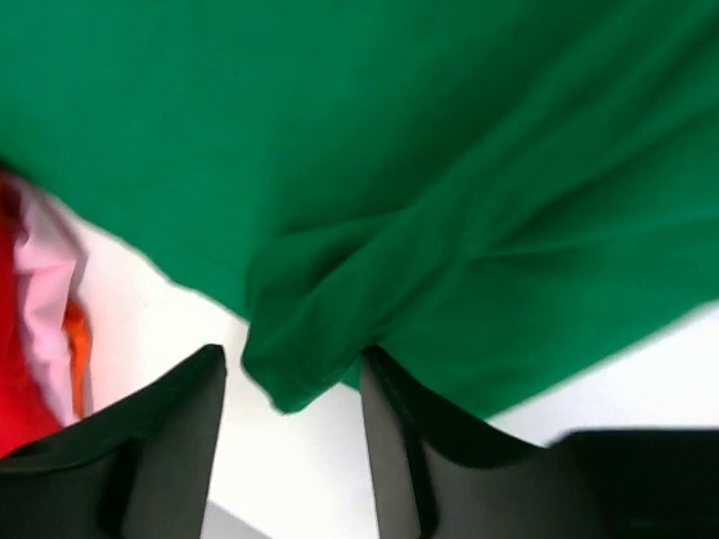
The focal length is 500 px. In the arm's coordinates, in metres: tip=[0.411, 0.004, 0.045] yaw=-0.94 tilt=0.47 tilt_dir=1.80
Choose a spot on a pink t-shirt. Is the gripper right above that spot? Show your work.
Pink t-shirt: at (44, 287)
Where the gripper would land: (312, 324)
Offset right in the picture ≈ -0.134 m
Offset up in the picture ≈ -0.031 m (as if seen from straight overhead; perspective puts the point's pixel above the landing spot)
Picture right, in the arm's axes = (cos(yaw), sin(yaw)) = (cos(-0.94), sin(-0.94)) = (0.590, -0.808)
Picture up, in the arm's axes = (-sin(yaw), cos(yaw)) = (0.808, 0.590)
Move = offset right · picture right + offset up · picture up = -0.134 · (0.590, -0.808) + (-0.031) · (0.808, 0.590) = (-0.104, 0.090) m
New position = tip + move = (0.411, 0.004) + (-0.104, 0.090) = (0.307, 0.094) m
Distance to move = √((-0.104)² + 0.090²) = 0.138 m
Lined up (within 0.02 m)? 0.138 ≥ 0.02, so no
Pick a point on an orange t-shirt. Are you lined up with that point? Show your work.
Orange t-shirt: at (79, 358)
Where the gripper would land: (312, 324)
Offset right in the picture ≈ -0.151 m
Offset up in the picture ≈ -0.095 m
Picture right, in the arm's axes = (cos(yaw), sin(yaw)) = (cos(-0.94), sin(-0.94)) = (0.590, -0.808)
Picture up, in the arm's axes = (-sin(yaw), cos(yaw)) = (0.808, 0.590)
Move = offset right · picture right + offset up · picture up = -0.151 · (0.590, -0.808) + (-0.095) · (0.808, 0.590) = (-0.166, 0.066) m
New position = tip + move = (0.411, 0.004) + (-0.166, 0.066) = (0.245, 0.070) m
Distance to move = √((-0.166)² + 0.066²) = 0.179 m
Lined up (within 0.02 m)? 0.179 ≥ 0.02, so no
